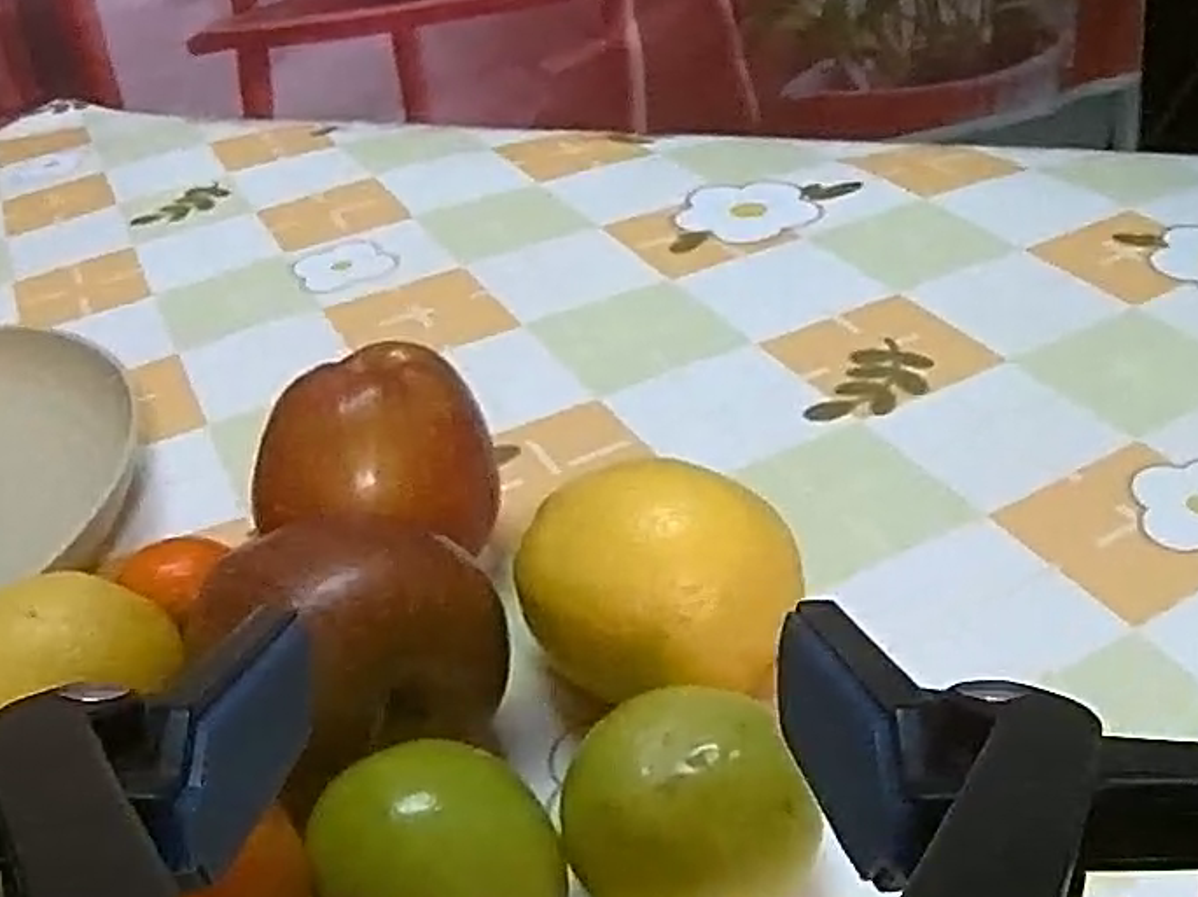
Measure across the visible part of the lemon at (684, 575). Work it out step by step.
Actual size ~ 5.9 cm
Edges: (517, 589), (799, 567)
Size in pixels = sqrt((799 - 517)**2 + (589 - 567)**2) = 283 px
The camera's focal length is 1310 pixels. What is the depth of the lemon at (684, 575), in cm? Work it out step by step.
Distance = focal length * actual size / size in pixels = 1310 * 5.9 / 283 = 27.3 cm
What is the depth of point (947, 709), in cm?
9.4
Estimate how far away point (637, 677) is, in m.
0.25
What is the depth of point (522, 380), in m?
0.41
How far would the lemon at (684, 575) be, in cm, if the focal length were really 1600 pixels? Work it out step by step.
Distance = focal length * actual size / size in pixels = 1600 * 5.9 / 283 = 33.4 cm
